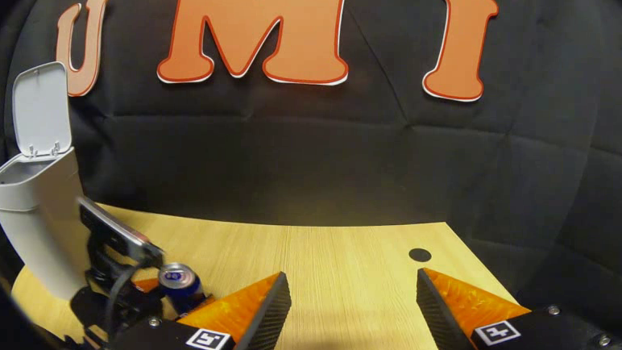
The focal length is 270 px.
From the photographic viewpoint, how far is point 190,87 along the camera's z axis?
0.431 metres

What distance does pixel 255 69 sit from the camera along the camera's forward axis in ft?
1.393

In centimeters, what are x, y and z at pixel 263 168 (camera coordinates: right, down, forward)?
(-10.3, -1.6, 54.2)

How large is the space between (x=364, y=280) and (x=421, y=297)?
384 millimetres

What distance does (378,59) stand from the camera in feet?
1.403

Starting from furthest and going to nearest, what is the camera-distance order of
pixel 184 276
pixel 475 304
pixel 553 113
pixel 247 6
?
pixel 553 113 > pixel 247 6 > pixel 184 276 > pixel 475 304

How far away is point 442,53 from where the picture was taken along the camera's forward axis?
0.418 meters

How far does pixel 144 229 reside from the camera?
55.5 centimetres

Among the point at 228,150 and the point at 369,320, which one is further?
the point at 228,150

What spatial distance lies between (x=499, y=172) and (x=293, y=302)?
0.630 metres

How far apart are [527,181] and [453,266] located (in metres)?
0.363

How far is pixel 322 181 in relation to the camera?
1.862 feet

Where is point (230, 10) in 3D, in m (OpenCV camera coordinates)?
(-0.158, -0.328, 0.355)

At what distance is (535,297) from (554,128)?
72.9 centimetres

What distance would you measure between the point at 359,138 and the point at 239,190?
0.298m

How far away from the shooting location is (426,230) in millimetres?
643

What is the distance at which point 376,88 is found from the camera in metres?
0.459

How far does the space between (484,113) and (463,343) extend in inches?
23.79

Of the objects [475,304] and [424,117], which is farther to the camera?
[424,117]

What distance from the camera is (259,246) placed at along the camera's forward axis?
0.563 m

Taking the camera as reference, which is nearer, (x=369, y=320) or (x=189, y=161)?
(x=369, y=320)

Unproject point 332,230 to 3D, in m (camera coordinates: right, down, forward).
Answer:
(0.052, 0.160, 0.641)

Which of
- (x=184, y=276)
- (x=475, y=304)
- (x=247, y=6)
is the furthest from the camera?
(x=247, y=6)
